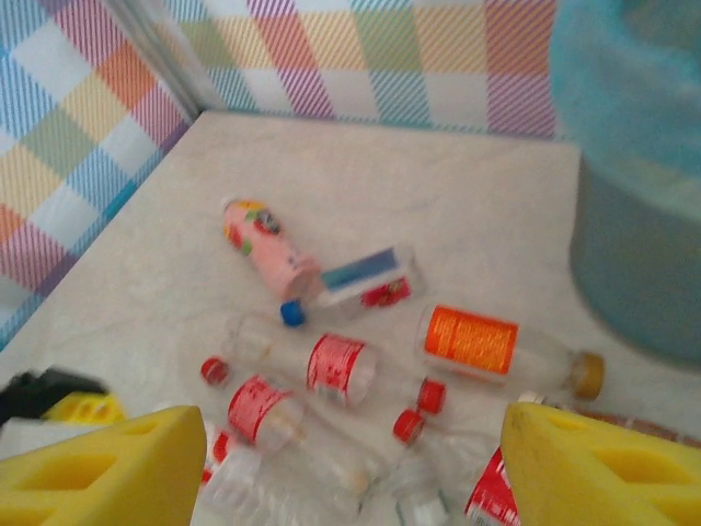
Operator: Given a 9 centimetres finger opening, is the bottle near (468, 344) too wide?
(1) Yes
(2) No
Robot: (2)
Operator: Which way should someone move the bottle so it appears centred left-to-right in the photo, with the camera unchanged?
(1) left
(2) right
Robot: (1)
